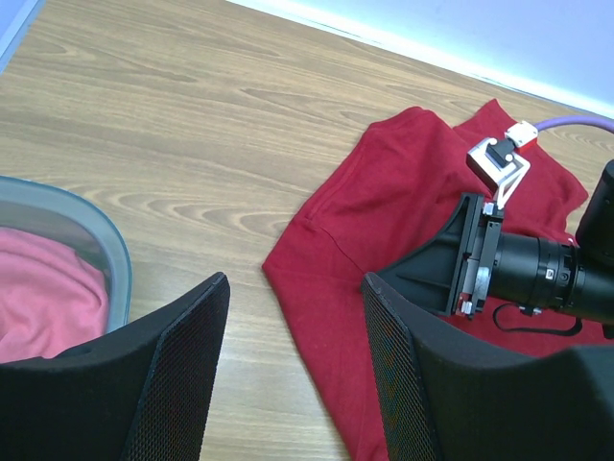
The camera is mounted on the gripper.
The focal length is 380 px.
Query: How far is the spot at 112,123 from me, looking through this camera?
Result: 37.7 cm
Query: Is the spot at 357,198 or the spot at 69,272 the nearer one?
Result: the spot at 69,272
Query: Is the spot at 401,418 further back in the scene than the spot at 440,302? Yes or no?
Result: no
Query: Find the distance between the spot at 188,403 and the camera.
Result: 10.1 cm
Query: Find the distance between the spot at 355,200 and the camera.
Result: 40.5 cm
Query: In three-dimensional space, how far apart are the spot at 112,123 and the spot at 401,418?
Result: 39.5 cm
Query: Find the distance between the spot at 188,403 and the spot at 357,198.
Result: 32.8 cm
